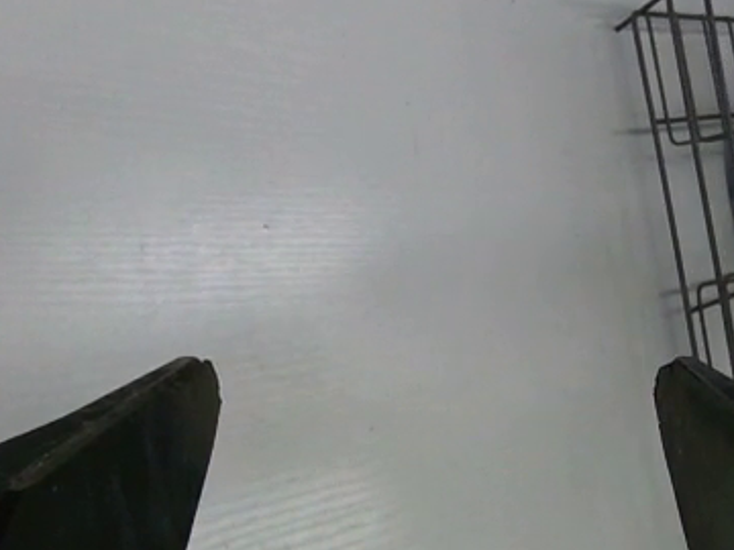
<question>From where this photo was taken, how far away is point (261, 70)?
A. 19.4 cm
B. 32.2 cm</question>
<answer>B</answer>
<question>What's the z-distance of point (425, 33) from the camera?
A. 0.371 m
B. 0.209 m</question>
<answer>A</answer>
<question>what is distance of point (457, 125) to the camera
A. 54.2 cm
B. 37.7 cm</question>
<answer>B</answer>
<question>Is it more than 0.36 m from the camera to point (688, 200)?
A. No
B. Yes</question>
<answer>B</answer>
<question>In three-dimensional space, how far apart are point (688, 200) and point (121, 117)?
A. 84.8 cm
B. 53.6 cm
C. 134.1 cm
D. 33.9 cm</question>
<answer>D</answer>
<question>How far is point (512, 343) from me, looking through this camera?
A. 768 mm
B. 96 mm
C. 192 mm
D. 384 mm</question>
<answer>D</answer>
